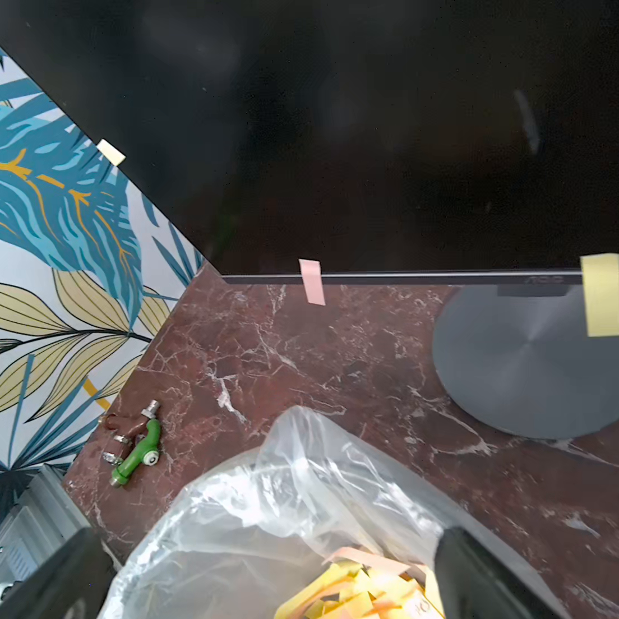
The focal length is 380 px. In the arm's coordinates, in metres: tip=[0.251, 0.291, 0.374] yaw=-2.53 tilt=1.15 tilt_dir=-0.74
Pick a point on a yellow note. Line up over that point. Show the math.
Yellow note: pixel (601, 294)
Going straight down, the gripper lands at: (424, 605)
Error right in the picture ≈ 0.171 m
Error up in the picture ≈ 0.164 m
Picture right, in the arm's axes = (cos(yaw), sin(yaw)) = (cos(-2.53), sin(-2.53)) = (-0.819, -0.574)
Picture up, in the arm's axes = (-sin(yaw), cos(yaw)) = (0.574, -0.819)
Move = error right × picture right + error up × picture up = 0.171 × (-0.819, -0.574) + 0.164 × (0.574, -0.819) = (-0.046, -0.232) m
Goal = tip + move = (0.251, 0.291) + (-0.046, -0.232) = (0.205, 0.059) m
Length of the move = √((-0.046)² + (-0.232)²) = 0.237 m
Lined up to begin with (within 0.02 m)? 0.237 ≥ 0.02, so no
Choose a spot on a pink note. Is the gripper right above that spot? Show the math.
Pink note: pixel (313, 282)
Going straight down, the gripper lands at: (424, 605)
Error right in the picture ≈ -0.038 m
Error up in the picture ≈ 0.253 m
Picture right, in the arm's axes = (cos(yaw), sin(yaw)) = (cos(-2.53), sin(-2.53)) = (-0.819, -0.574)
Picture up, in the arm's axes = (-sin(yaw), cos(yaw)) = (0.574, -0.819)
Move = error right × picture right + error up × picture up = -0.038 × (-0.819, -0.574) + 0.253 × (0.574, -0.819) = (0.176, -0.185) m
Goal = tip + move = (0.251, 0.291) + (0.176, -0.185) = (0.427, 0.106) m
Length of the move = √(0.176² + (-0.185)²) = 0.255 m
Lined up (within 0.02 m)? 0.255 ≥ 0.02, so no
